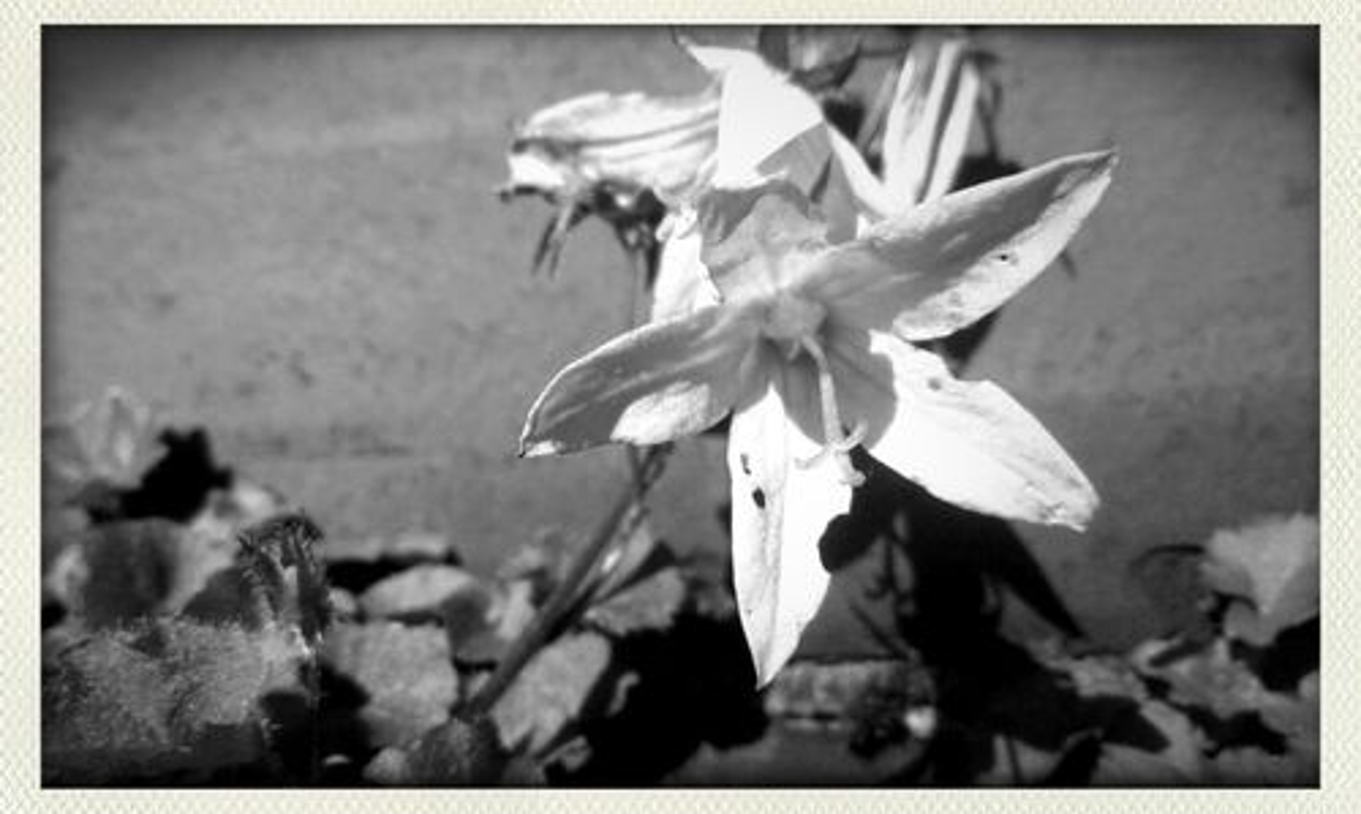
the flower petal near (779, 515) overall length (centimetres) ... 3
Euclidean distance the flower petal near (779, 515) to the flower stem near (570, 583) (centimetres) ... 4
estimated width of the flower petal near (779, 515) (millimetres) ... 12
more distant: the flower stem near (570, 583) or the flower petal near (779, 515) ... flower stem
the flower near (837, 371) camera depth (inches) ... 7
